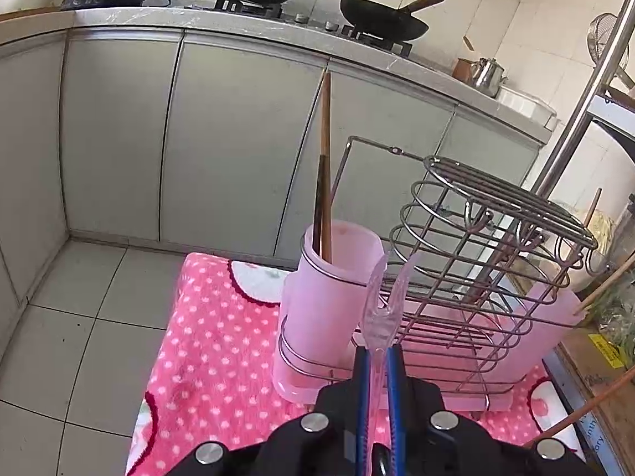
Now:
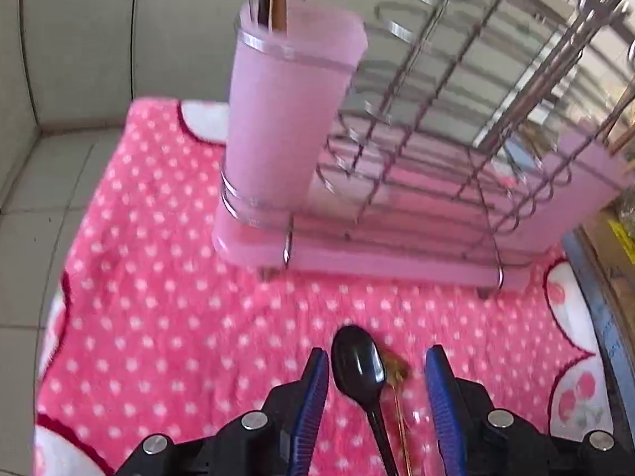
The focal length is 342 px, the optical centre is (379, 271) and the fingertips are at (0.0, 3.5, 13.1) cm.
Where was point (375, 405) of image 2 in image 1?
out of view
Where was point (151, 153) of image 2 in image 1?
[212, 306]
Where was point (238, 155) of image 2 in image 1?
[298, 330]
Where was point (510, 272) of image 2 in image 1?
[494, 397]
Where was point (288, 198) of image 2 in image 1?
[330, 359]
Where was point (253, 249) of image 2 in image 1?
[303, 390]
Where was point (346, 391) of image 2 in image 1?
out of view
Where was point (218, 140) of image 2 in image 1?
[265, 301]
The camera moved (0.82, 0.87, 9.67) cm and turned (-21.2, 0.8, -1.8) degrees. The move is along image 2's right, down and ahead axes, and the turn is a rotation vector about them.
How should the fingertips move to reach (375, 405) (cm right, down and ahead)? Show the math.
Match in image 1: out of view, so can't triangulate
Estimated depth ≈ 20.8 cm
Right of the camera ≈ -0.3 cm
Down from the camera ≈ 8.7 cm
Offset = (right, down, depth) - fingertips = (-0.3, 8.7, 20.8) - (0.0, 3.5, 13.1) = (-0.3, 5.2, 7.7) cm
Is that point where the fingertips would close? no
